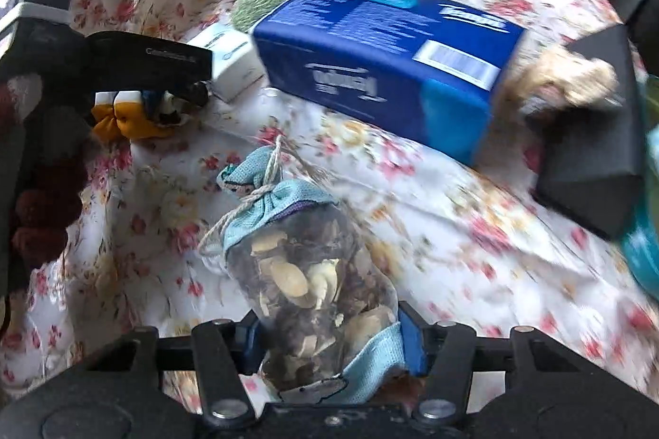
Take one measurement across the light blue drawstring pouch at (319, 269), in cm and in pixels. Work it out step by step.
Actual size ≈ 4.6 cm
Endpoints: (252, 308), (364, 244)
Size in the image = √((364 - 252)² + (308 - 244)²) = 129 px
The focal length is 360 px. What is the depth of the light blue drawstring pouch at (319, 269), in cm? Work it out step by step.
Depth = focal length · actual size / size in the image = 360 · 4.6 / 129 = 12.8 cm
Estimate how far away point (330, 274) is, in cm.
12.0
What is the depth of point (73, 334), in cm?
17.9
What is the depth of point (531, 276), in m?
0.162
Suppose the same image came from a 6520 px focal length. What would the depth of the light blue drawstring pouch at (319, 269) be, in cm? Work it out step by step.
Depth = focal length · actual size / size in the image = 6520 · 4.6 / 129 = 232.5 cm
